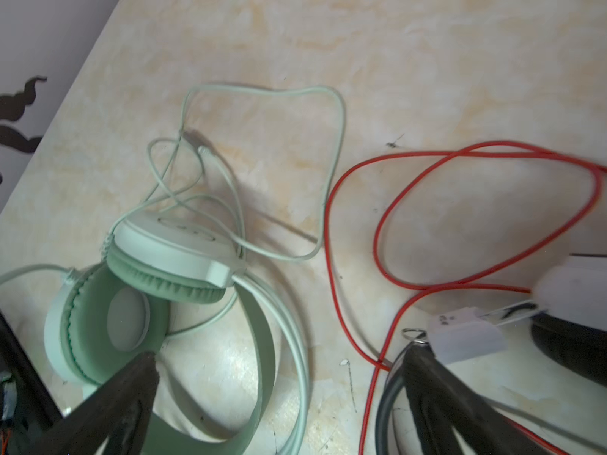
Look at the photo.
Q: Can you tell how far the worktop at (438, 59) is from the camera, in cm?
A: 24.2 centimetres
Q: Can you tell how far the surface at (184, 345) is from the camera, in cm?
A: 25.6 centimetres
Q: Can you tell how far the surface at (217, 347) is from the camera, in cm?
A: 24.7 centimetres
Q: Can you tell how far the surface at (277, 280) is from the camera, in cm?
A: 24.3 centimetres
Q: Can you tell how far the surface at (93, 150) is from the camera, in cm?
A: 35.1 centimetres
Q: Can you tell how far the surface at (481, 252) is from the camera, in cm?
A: 20.7 centimetres
